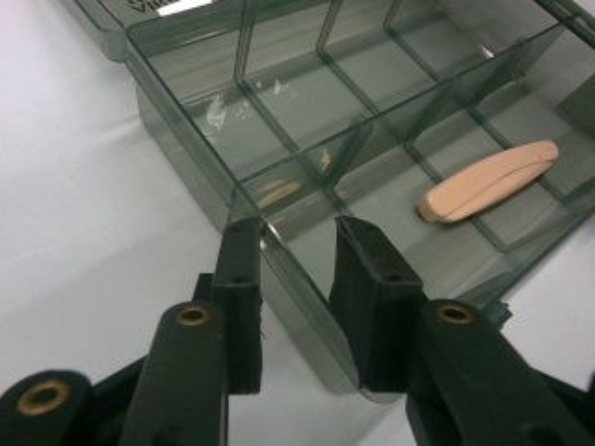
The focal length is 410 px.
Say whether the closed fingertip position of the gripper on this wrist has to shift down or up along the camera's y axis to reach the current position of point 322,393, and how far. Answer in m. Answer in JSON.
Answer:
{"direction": "down", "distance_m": 0.048}

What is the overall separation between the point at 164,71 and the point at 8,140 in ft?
0.21

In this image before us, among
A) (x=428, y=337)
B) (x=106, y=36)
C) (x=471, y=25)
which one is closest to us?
(x=428, y=337)

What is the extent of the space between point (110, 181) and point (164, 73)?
0.153ft

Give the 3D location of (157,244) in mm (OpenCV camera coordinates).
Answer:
(-50, 8, 140)

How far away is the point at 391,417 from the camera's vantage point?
0.13m

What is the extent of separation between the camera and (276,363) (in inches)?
5.22

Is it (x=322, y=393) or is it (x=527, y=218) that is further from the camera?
(x=527, y=218)

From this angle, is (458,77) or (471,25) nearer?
(458,77)

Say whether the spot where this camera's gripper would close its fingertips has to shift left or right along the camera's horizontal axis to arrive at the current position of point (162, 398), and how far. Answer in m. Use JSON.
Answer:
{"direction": "left", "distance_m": 0.017}

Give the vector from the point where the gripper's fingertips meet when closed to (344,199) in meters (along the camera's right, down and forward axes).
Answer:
(0.018, -0.017, 0.052)

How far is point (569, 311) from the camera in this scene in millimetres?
172

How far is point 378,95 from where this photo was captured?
0.655 ft

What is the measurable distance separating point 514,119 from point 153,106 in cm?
18.0

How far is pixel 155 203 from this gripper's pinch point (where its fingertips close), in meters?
0.07

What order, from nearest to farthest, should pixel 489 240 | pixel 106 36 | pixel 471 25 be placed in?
pixel 106 36
pixel 489 240
pixel 471 25

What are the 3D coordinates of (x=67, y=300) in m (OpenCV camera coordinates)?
(-0.074, 0.025, 0.124)

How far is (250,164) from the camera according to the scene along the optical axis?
0.532ft

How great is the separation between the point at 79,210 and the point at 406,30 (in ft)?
0.63

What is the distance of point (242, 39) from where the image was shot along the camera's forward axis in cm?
16.1

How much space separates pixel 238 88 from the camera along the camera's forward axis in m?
0.18

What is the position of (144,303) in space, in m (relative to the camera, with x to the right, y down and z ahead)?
(-0.051, 0.027, 0.130)

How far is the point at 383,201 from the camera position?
0.562ft

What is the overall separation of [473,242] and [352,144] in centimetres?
7.9

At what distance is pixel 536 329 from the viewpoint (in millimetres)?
163

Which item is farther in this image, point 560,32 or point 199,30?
point 560,32

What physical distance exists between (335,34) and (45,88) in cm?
13.7
